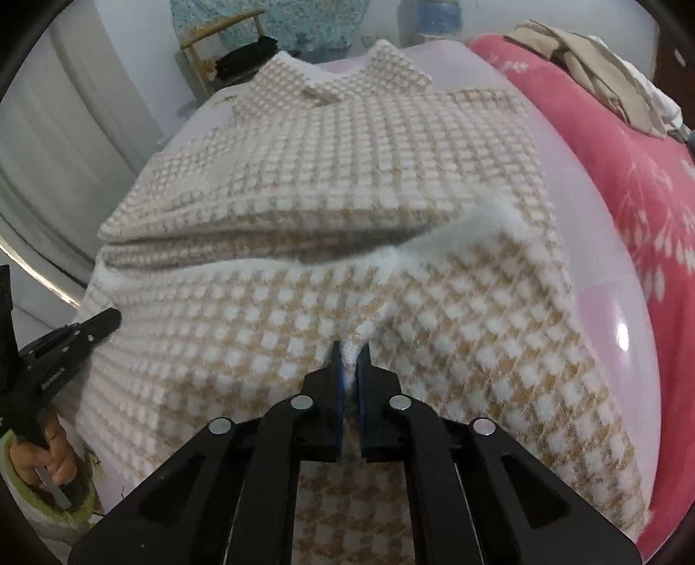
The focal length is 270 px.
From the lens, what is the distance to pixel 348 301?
4.90 inches

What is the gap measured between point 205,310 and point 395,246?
11.3 cm

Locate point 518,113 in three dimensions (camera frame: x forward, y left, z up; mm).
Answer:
(158, -139, 147)

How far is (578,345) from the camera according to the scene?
85mm

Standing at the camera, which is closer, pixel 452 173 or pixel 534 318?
pixel 534 318

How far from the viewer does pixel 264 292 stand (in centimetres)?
13.4

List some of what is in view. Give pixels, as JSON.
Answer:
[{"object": "red floral blanket", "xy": [617, 144]}]

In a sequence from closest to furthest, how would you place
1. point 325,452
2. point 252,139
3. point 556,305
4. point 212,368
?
point 325,452
point 556,305
point 212,368
point 252,139

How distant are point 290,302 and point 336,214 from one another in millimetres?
51

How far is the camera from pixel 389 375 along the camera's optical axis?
0.098 metres

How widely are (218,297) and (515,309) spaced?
155 mm

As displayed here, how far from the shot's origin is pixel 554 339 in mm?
91

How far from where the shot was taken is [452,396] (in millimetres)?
98

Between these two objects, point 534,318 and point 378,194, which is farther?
point 378,194

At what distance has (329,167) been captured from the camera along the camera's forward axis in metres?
0.159

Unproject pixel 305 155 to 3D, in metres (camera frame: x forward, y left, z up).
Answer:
(0.171, 0.035, 0.093)

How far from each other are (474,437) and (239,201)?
168 millimetres

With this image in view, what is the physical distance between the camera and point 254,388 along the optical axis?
114 mm
